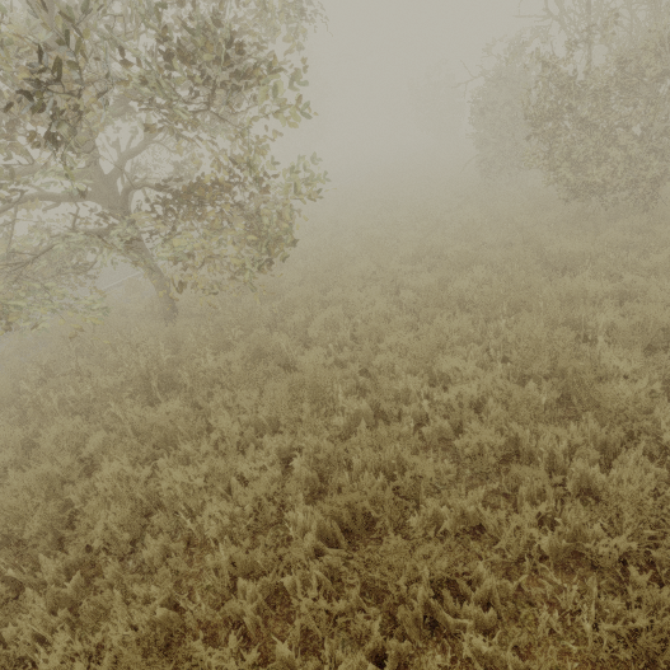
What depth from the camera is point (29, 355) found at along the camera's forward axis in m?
9.84

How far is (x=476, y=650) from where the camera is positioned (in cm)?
274

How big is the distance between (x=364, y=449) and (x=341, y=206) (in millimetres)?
15358

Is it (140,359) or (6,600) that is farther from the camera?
(140,359)

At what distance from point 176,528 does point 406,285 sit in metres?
6.58

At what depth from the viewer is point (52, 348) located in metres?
9.22

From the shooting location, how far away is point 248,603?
10.6ft

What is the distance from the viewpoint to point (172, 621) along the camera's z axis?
321cm

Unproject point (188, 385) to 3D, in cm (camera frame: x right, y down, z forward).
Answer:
(-224, 78, 603)

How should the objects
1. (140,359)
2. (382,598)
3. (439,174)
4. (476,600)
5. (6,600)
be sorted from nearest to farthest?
(476,600)
(382,598)
(6,600)
(140,359)
(439,174)

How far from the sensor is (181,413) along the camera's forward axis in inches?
221

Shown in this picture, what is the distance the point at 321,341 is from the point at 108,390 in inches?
146

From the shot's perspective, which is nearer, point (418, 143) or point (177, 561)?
point (177, 561)

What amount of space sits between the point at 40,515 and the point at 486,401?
543 cm

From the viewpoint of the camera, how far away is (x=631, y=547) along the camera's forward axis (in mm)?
3277

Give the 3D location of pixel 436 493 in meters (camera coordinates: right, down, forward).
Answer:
(0.98, 1.55, 3.93)

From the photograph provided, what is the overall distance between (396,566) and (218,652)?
4.60 ft

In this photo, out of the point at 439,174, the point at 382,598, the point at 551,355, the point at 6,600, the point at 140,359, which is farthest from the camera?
the point at 439,174

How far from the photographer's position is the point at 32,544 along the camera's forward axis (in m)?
4.39

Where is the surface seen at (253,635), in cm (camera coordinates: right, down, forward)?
(-66, 242, 311)

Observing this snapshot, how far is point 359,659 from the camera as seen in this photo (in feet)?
8.59

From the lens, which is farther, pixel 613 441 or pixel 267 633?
pixel 613 441
